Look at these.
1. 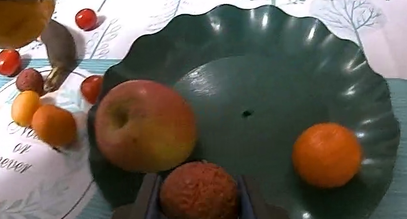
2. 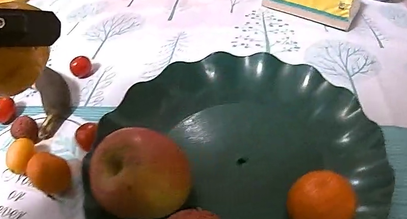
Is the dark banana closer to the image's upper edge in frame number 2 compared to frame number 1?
no
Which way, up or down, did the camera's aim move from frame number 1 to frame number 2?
up
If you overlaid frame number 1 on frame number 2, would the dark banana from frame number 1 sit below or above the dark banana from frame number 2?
above
